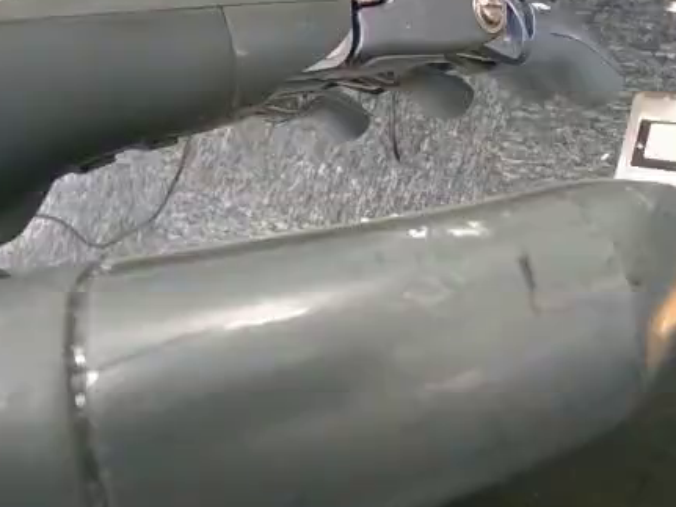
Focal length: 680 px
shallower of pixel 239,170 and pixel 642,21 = pixel 642,21
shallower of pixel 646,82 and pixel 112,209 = pixel 646,82
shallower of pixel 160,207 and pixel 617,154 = pixel 617,154
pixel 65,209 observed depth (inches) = 42.0
